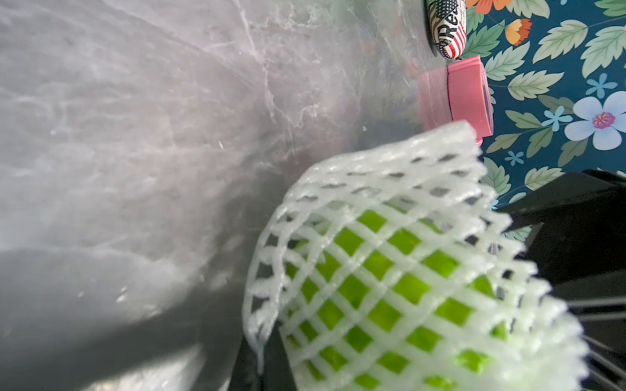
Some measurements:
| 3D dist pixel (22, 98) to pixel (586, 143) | 75.2 centimeters |
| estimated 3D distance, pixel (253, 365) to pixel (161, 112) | 7.1 centimeters |
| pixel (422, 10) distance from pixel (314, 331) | 42.4 centimeters |
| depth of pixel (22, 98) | 5.5 centimeters |
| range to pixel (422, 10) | 39.2 centimeters |
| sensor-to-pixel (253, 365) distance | 7.8 centimeters |
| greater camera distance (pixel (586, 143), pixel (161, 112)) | pixel (586, 143) |
